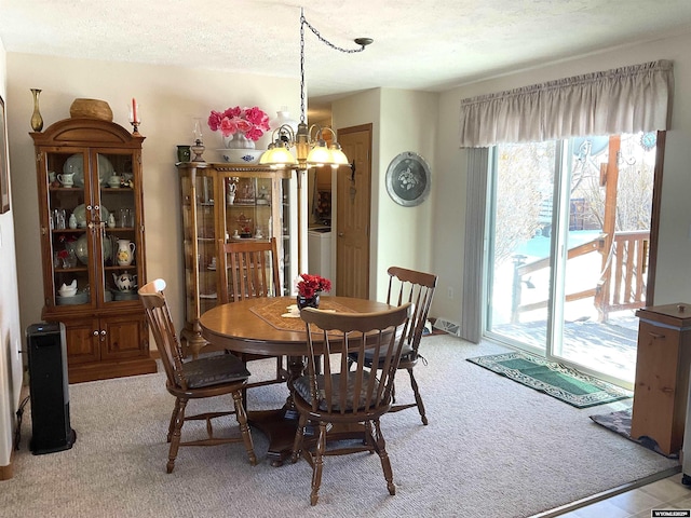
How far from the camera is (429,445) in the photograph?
3111mm

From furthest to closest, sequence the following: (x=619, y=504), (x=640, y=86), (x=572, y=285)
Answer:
(x=572, y=285) → (x=640, y=86) → (x=619, y=504)

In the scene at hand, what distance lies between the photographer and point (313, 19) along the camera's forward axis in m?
3.17

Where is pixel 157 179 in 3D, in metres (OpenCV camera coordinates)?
(-1.55, -0.65, 4.52)

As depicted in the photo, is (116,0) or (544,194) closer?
(116,0)

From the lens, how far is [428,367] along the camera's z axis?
4441 mm

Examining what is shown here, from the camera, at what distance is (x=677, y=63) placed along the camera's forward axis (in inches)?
137

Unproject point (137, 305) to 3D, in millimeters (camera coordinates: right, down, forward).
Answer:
(-1597, 361, 4211)

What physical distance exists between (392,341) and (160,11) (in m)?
2.19

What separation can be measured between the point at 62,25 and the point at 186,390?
2331 mm

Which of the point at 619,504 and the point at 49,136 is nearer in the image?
the point at 619,504

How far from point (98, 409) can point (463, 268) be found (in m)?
3.38

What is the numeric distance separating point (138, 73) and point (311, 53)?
147 centimetres

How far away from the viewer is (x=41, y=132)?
390 cm

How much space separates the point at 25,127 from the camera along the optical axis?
13.3 ft

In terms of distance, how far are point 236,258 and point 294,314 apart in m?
1.77

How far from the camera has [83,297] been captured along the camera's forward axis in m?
4.12

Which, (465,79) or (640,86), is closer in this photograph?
(640,86)

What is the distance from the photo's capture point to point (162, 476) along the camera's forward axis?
9.00 feet

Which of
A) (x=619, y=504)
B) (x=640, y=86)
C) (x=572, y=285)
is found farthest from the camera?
(x=572, y=285)

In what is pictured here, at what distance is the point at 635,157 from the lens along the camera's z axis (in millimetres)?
3893

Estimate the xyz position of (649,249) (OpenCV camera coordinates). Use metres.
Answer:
(2.04, -0.06, 3.68)

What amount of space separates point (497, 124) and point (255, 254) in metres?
2.40
